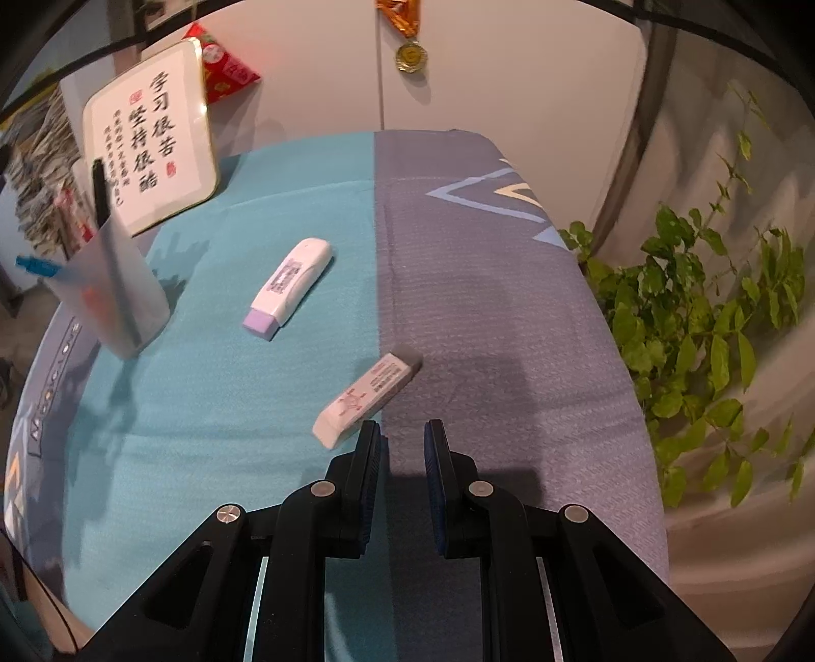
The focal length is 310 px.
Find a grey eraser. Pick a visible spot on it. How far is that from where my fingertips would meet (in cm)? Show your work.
Where the fingertips would meet: pixel (407, 434), depth ≈ 12.9 cm
Grey eraser: pixel (367, 399), depth ≈ 14.5 cm
Forward = object depth − fingertip depth = 14.5 − 12.9 = 1.6 cm
Right of the fingertips ≈ -1.9 cm
Down from the fingertips ≈ -1.2 cm
Total distance = √(forward² + right² + down²) = √(1.6² + (-1.9)² + (-1.2)²) = 2.8 cm
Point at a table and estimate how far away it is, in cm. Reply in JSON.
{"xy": [459, 285], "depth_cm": 19.8}
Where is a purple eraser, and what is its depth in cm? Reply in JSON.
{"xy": [288, 287], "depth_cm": 17.7}
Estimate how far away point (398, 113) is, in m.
0.483
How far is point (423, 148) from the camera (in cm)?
33.0
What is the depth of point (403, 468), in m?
0.134
